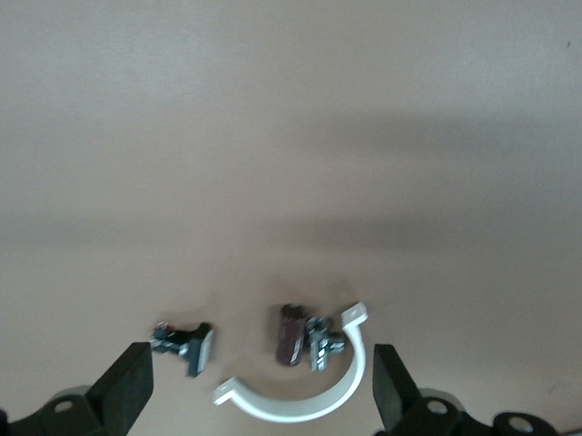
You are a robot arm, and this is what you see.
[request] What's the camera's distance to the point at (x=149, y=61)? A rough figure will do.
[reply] 33 centimeters
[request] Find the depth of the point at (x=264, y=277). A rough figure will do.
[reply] 40 centimeters
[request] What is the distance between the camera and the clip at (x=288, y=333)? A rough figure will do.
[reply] 39 centimeters
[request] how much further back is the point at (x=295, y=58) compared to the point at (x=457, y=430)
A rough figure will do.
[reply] 23 centimeters
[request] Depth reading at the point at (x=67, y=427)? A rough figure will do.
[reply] 9 centimeters
